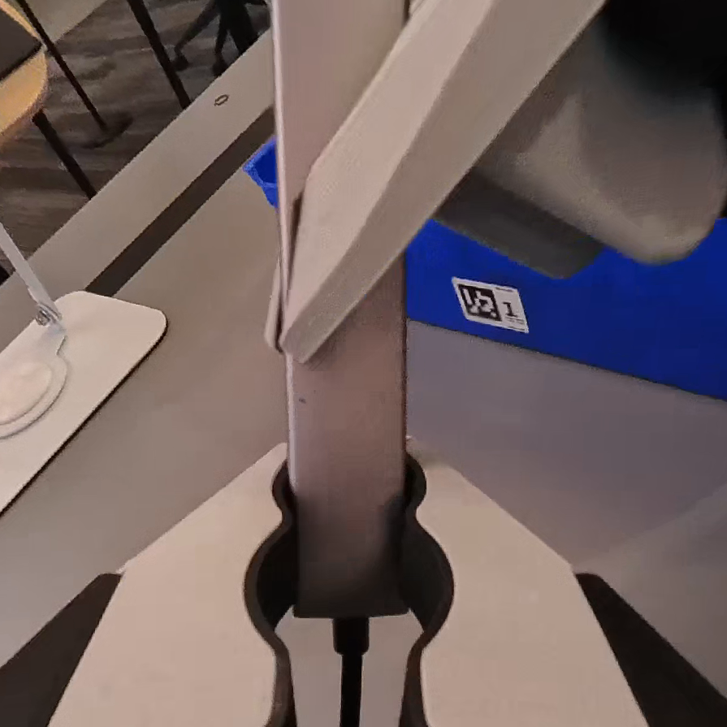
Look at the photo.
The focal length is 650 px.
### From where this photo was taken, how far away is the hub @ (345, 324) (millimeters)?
Estimated at 114 millimeters.

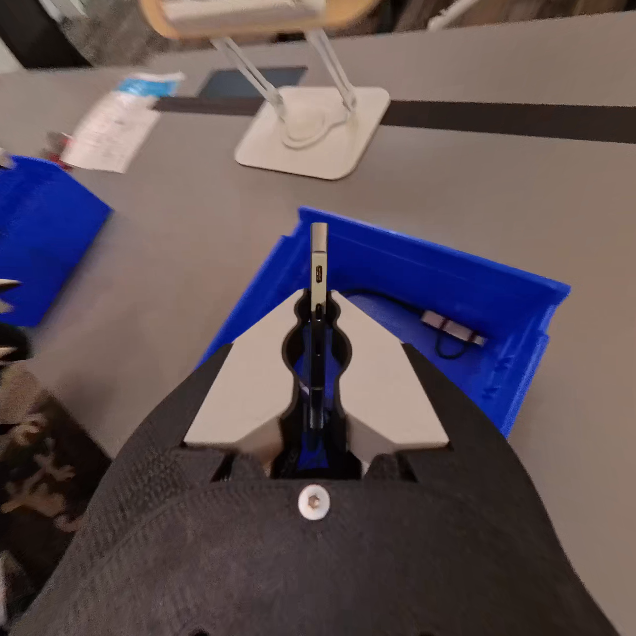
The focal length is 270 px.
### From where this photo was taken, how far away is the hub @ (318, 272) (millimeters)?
Estimated at 126 millimeters.

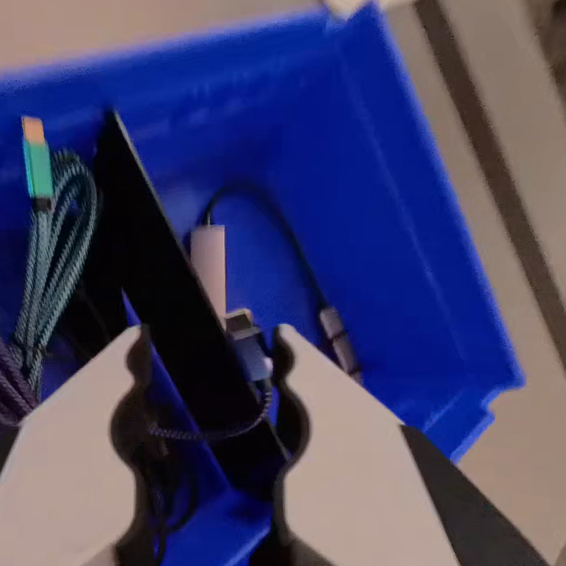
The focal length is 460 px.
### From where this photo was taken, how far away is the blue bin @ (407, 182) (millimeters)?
Estimated at 271 millimeters.

